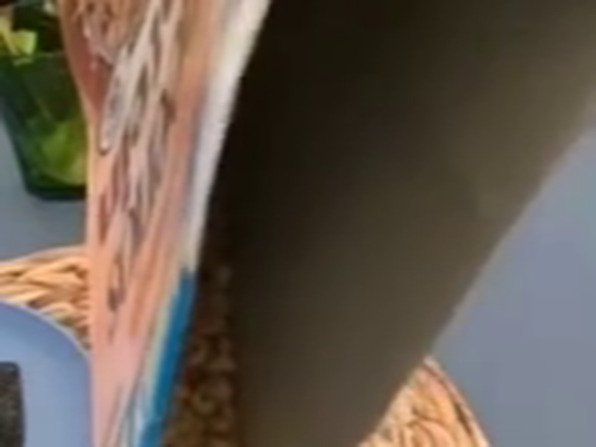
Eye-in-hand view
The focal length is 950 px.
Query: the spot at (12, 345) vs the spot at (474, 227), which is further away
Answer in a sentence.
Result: Of the two, the spot at (12, 345) and the spot at (474, 227), the farther is the spot at (12, 345).
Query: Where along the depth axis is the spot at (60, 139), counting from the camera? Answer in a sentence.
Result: The distance from the camera to the spot at (60, 139) is 0.604 m.
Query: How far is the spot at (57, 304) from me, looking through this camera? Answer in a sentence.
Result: In camera coordinates, the spot at (57, 304) has a depth of 0.527 m.
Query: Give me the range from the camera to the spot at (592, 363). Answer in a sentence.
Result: The scene depth at the spot at (592, 363) is 0.506 m.
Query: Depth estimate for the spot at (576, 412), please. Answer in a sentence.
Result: The range from the camera to the spot at (576, 412) is 0.476 m.
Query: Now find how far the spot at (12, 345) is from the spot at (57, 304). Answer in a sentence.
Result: The real-world distance between the spot at (57, 304) and the spot at (12, 345) is approximately 0.063 m.
